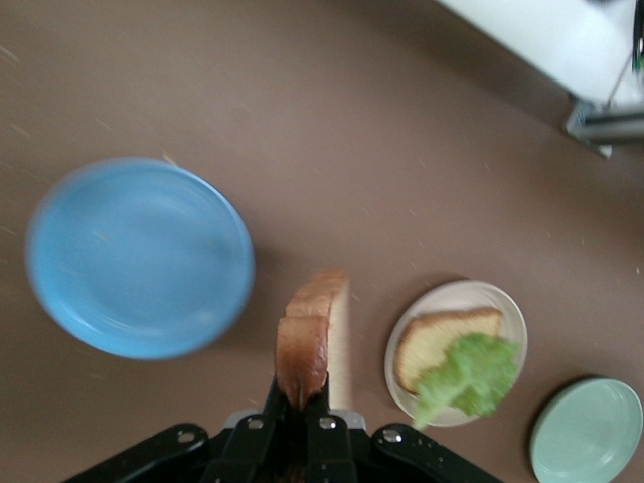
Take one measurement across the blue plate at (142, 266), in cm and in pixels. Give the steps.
True size: about 19.7 cm
Edge pixels: (85, 341), (195, 176)
Size in pixels = sqrt((195 - 85)^2 + (341 - 176)^2) = 198 px
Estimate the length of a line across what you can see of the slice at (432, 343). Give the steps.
True size: about 14.1 cm
Edge pixels: (394, 371), (481, 308)
Size in pixels = sqrt((481 - 394)^2 + (371 - 308)^2) = 107 px
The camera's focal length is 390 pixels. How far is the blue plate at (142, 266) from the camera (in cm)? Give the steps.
Distance from the camera = focal length * true size / size in pixels = 390 * 19.7 / 198 = 38.8 cm
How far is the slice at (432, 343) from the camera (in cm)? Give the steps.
Distance from the camera = focal length * true size / size in pixels = 390 * 14.1 / 107 = 51.4 cm
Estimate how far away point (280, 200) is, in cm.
42.7
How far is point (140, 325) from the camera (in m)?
0.407
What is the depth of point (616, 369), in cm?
61.1
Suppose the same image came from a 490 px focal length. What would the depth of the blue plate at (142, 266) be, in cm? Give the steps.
Distance from the camera = focal length * true size / size in pixels = 490 * 19.7 / 198 = 48.8 cm
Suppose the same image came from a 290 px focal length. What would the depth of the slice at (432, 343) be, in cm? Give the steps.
Distance from the camera = focal length * true size / size in pixels = 290 * 14.1 / 107 = 38.2 cm
